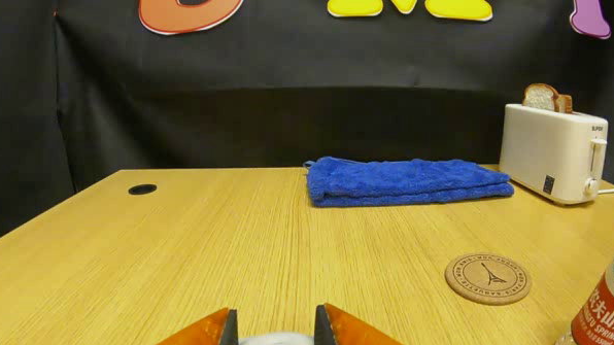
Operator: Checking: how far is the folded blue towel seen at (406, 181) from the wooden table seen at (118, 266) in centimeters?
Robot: 40.7 centimeters
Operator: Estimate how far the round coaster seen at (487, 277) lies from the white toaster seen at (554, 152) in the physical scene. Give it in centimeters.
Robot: 28.8 centimeters
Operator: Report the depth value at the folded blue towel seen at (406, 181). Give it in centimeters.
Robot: 48.3 centimeters
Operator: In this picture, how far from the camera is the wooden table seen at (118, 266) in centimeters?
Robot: 28.6 centimeters
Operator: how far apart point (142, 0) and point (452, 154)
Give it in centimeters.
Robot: 80.1 centimeters
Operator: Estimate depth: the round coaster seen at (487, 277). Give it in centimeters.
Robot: 25.5 centimeters
